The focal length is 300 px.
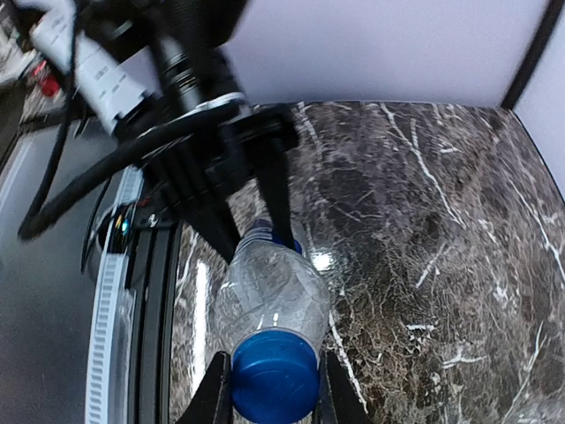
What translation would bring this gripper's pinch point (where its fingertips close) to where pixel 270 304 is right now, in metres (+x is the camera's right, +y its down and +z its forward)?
(-0.002, -0.011, 0.038)

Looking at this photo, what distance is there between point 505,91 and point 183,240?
77.6cm

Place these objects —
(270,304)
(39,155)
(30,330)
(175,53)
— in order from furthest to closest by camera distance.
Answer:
(39,155) > (30,330) > (175,53) > (270,304)

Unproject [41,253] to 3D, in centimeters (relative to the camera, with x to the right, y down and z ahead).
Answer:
(-40.5, 7.2, 41.5)

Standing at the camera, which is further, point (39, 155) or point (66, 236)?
point (39, 155)

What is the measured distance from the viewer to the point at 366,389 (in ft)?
0.992

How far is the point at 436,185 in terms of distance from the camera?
438 mm

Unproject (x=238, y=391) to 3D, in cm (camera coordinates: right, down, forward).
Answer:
(-1.1, 5.7, 8.5)

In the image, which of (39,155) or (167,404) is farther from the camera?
(39,155)

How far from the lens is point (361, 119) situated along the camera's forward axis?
518 millimetres

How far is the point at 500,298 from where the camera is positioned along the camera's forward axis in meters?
0.337

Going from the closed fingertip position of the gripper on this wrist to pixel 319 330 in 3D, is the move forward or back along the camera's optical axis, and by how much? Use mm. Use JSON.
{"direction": "forward", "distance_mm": 29}

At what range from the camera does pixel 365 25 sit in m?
0.449

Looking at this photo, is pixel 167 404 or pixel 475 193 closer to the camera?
pixel 167 404

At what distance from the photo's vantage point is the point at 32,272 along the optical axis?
0.397 metres

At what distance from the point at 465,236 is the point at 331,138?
0.888 feet

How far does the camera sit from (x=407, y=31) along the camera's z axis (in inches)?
17.78

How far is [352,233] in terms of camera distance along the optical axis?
0.406m

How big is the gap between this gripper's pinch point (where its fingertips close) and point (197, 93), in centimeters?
15.7

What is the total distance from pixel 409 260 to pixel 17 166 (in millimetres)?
826

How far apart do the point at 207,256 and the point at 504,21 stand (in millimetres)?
703

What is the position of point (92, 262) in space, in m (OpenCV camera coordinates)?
(-0.279, 0.077, 0.404)

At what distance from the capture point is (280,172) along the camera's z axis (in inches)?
6.91

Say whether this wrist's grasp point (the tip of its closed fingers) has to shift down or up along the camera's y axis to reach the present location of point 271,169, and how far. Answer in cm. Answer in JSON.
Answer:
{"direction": "up", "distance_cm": 7.7}

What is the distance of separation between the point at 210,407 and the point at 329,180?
41.5 centimetres

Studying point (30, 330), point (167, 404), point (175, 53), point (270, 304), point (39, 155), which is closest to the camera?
point (270, 304)

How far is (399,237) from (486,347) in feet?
0.667
